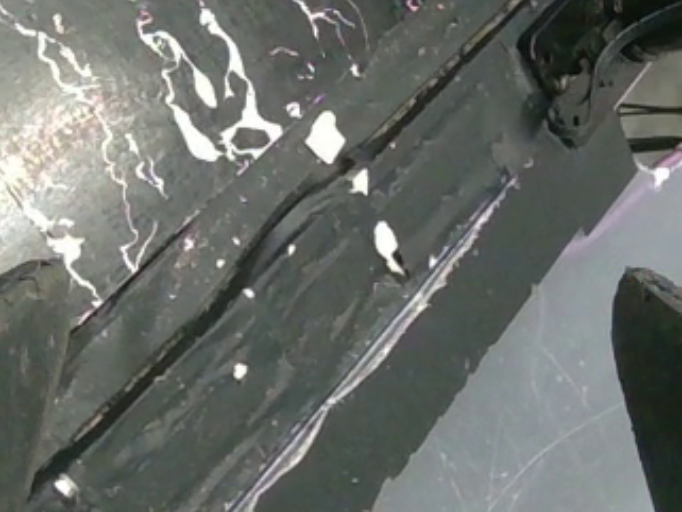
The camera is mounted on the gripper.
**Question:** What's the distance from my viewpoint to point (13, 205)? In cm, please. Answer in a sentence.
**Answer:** From the look of it, point (13, 205) is 30.1 cm from the camera.

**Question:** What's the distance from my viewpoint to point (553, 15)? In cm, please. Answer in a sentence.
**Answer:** From the look of it, point (553, 15) is 47.2 cm from the camera.

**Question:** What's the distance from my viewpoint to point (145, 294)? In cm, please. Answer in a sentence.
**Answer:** From the look of it, point (145, 294) is 33.9 cm from the camera.

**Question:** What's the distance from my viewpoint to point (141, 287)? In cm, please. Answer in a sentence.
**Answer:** From the look of it, point (141, 287) is 33.7 cm from the camera.

